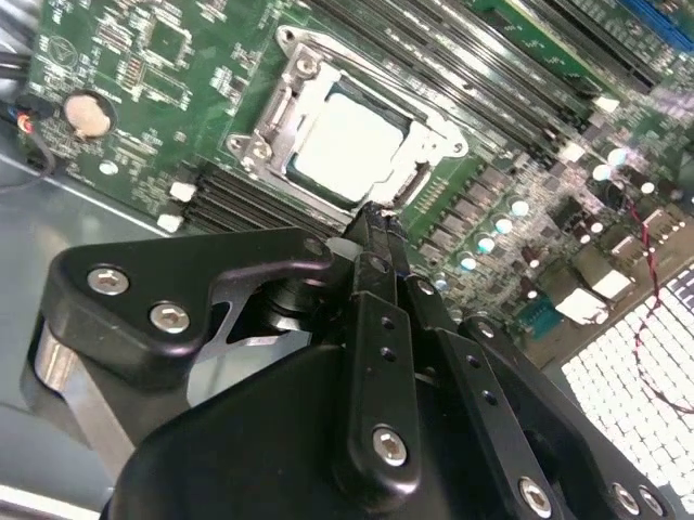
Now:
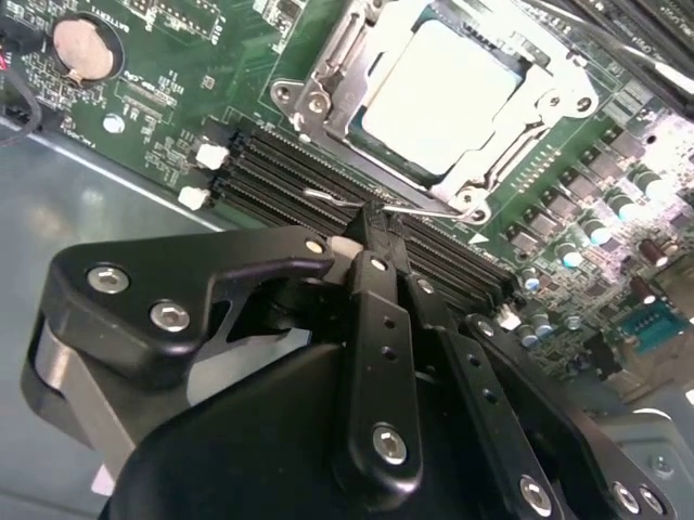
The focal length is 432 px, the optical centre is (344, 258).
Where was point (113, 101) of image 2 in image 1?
[108, 151]
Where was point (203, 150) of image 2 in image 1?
[175, 187]
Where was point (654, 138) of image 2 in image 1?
[514, 170]
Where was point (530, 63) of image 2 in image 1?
[411, 120]
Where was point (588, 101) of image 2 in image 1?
[460, 145]
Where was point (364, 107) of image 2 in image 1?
[296, 153]
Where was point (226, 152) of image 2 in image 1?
[194, 188]
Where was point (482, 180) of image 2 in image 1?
[391, 204]
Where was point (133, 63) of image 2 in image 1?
[124, 124]
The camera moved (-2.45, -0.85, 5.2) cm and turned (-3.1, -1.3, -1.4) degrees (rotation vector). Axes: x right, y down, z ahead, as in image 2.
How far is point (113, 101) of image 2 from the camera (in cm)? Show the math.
In image 1: (108, 151)
Lens distortion: small
Corrected for the turn = (108, 151) rotated by (3.1, 1.3, 1.4) degrees = (120, 122)
Parallax in y = 122 − 101 = 21 px
Pixels from centre = 122 − 258 = -136 px
Depth = (focal length × move down − pixels from centre × move ahead) / parallax = (432 × (-0.85) − (-136) × 5.2) / 21 = (-367.2 − (-707.2)) / 21 = 340 / 21 = 16.2 cm
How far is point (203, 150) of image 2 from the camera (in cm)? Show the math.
In image 1: (175, 187)
Lens distortion: small
Corrected for the turn = (175, 187) rotated by (3.1, 1.3, 1.4) degrees = (187, 159)
Parallax in x = 187 − 203 = -16 px
Pixels from centre = 187 − 344 = -157 px
Depth = (focal length × move right − pixels from centre × move ahead) / parallax = (432 × (-2.45) − (-157) × 5.2) / (-16) = (-1058.4 − (-816.4)) / (-16) = -242 / (-16) = 15.1 cm
